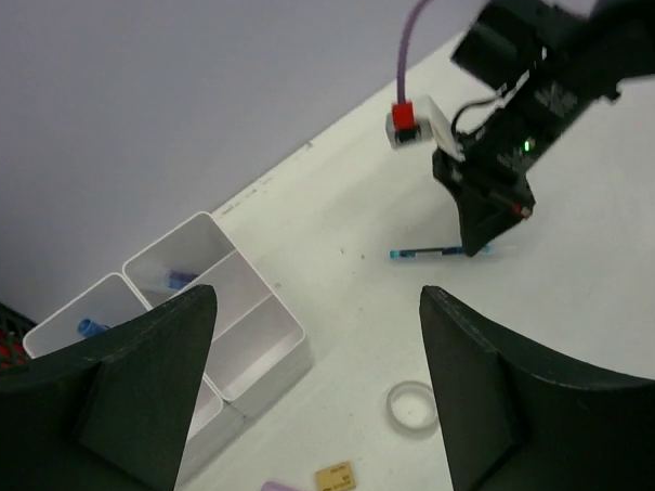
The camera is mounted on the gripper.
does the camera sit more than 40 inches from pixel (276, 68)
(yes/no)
no
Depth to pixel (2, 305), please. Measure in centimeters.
about 40.8 centimeters
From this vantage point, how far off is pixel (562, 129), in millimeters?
about 344 millimeters
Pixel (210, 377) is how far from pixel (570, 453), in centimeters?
about 39.7 centimeters
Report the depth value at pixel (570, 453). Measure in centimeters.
about 5.8 centimeters
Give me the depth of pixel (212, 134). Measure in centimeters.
about 52.7 centimeters
